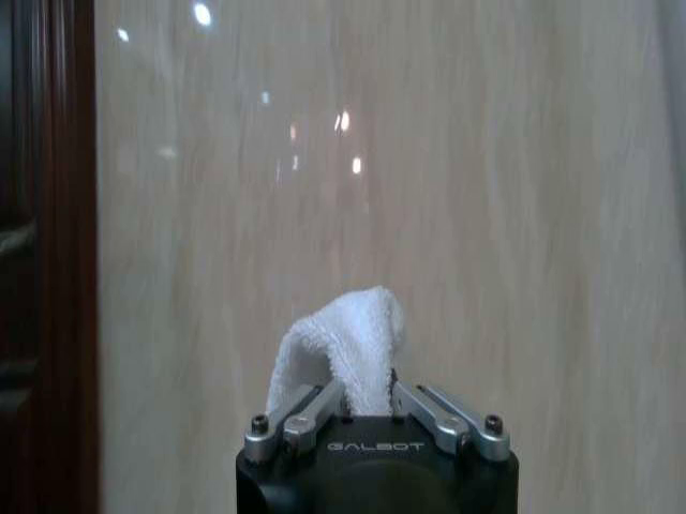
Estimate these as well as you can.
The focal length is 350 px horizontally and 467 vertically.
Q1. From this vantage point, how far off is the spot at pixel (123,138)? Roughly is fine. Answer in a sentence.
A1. The spot at pixel (123,138) is at a depth of 340 millimeters.

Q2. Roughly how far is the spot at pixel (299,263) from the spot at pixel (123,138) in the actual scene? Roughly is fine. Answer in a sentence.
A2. Between the spot at pixel (299,263) and the spot at pixel (123,138), the distance is 206 millimeters.

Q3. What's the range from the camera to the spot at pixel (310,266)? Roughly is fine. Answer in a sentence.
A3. In camera coordinates, the spot at pixel (310,266) has a depth of 301 millimeters.

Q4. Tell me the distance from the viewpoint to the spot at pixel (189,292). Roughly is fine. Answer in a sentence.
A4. The range from the camera to the spot at pixel (189,292) is 320 millimeters.

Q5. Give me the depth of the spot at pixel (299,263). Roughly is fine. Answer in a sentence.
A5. Along the camera's viewing axis, the spot at pixel (299,263) is 303 millimeters out.

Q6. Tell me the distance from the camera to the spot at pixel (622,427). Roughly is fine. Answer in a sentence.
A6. The spot at pixel (622,427) appears at a camera distance of 255 millimeters.

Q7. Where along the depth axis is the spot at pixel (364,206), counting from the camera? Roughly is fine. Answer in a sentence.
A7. The image puts the spot at pixel (364,206) at a depth of 296 millimeters.

